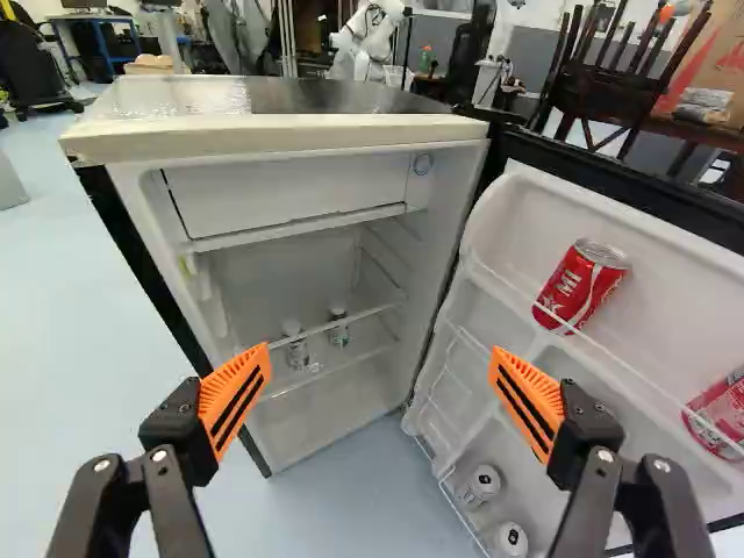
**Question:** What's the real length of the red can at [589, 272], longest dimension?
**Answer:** ~108 millimeters

